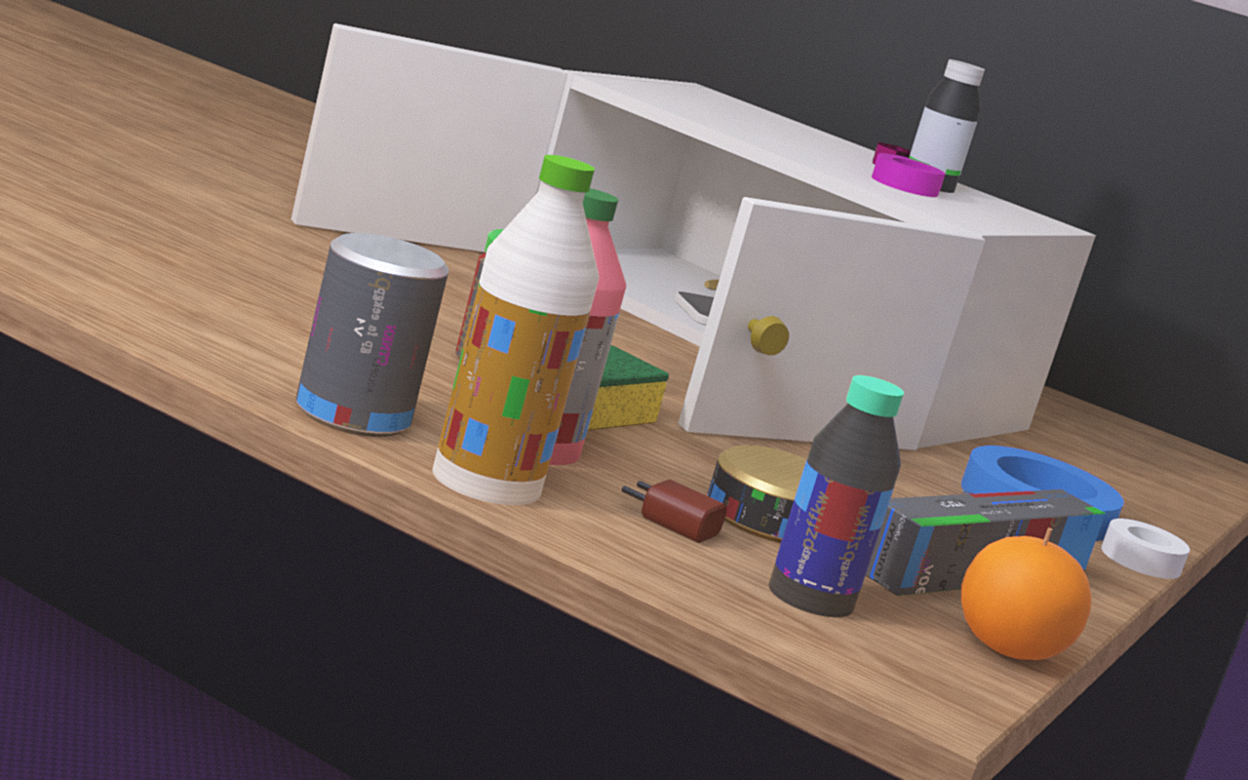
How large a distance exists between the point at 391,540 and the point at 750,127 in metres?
0.77

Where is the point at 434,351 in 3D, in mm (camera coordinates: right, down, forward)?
(-137, -28, 1377)

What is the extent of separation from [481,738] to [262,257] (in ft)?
2.73

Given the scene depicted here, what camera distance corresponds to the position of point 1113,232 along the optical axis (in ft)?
5.67

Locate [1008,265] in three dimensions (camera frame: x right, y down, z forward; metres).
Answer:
(0.295, -0.095, 1.465)

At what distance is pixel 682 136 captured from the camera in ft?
5.92

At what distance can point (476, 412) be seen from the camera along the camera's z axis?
3.648 feet

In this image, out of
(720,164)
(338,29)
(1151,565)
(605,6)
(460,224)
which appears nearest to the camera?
(1151,565)

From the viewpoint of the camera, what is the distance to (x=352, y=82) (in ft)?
5.18

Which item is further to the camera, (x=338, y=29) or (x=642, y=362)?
(x=338, y=29)

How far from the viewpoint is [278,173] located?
1.78 m

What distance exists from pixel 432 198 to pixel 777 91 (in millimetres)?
407

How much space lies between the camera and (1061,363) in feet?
5.80

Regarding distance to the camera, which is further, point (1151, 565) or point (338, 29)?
point (338, 29)

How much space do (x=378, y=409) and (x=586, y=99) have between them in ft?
1.93

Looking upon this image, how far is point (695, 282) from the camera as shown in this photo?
1749 mm

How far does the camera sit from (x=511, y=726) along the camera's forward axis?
6.974 feet
